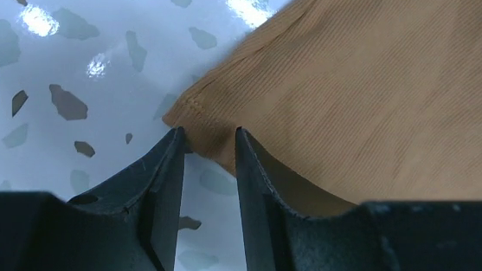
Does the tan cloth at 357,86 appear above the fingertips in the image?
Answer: Yes.
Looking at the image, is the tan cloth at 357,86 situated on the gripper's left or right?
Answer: From what I can see, right.
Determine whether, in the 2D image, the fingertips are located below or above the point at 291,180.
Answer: The fingertips appear above the point at 291,180 in the 2D image.
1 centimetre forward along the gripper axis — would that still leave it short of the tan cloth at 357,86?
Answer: yes
